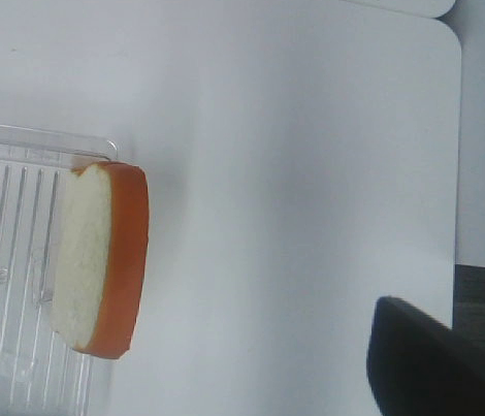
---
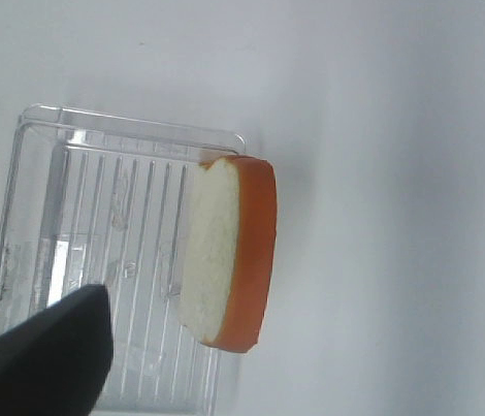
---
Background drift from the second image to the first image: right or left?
left
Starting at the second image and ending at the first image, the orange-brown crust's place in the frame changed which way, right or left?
left
